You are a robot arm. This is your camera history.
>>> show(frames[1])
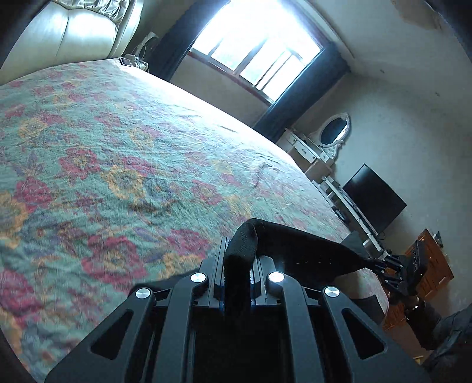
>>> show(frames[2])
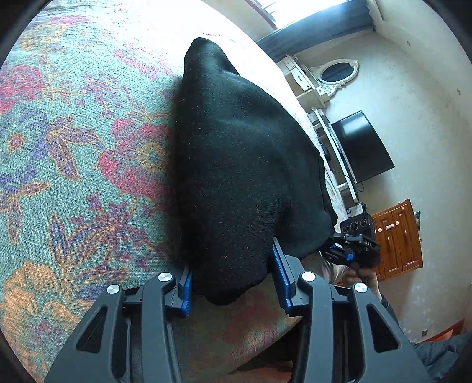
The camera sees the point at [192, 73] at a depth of 0.4 ft.
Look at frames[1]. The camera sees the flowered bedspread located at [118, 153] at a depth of 0.9 ft.
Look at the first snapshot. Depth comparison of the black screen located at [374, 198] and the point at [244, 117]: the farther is the point at [244, 117].
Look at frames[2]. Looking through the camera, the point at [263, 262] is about 0.3 ft away.
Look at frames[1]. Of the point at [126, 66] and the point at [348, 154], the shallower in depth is the point at [126, 66].
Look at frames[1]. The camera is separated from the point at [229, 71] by 8.4 ft.
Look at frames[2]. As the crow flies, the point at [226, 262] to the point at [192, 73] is 0.5 ft.
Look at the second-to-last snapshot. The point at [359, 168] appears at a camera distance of 7.3 ft.
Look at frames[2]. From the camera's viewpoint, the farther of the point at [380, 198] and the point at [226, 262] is the point at [380, 198].
